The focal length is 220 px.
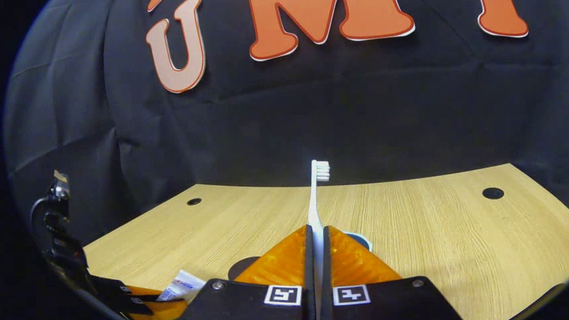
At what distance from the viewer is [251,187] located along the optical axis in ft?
2.138

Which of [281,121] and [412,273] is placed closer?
[412,273]

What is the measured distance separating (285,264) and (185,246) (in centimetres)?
40.2

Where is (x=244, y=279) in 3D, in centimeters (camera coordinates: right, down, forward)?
(-2.1, 6.5, 8.5)

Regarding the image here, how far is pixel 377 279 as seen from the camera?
0.257ft

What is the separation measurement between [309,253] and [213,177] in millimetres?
636

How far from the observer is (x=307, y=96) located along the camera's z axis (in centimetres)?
42.9

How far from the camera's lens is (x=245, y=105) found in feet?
1.626

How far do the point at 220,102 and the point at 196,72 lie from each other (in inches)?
4.66

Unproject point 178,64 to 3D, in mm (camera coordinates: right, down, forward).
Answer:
(-316, -294, 497)

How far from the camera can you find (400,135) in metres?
0.402

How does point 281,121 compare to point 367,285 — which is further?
point 281,121

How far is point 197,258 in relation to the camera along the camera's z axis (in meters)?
0.354

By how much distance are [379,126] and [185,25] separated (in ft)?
1.895

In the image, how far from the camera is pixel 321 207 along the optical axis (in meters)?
0.464

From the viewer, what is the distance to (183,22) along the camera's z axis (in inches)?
16.32

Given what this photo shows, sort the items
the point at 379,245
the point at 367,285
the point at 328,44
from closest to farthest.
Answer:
the point at 367,285 → the point at 379,245 → the point at 328,44

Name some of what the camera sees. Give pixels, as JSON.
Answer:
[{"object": "toothbrush", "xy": [314, 209]}]
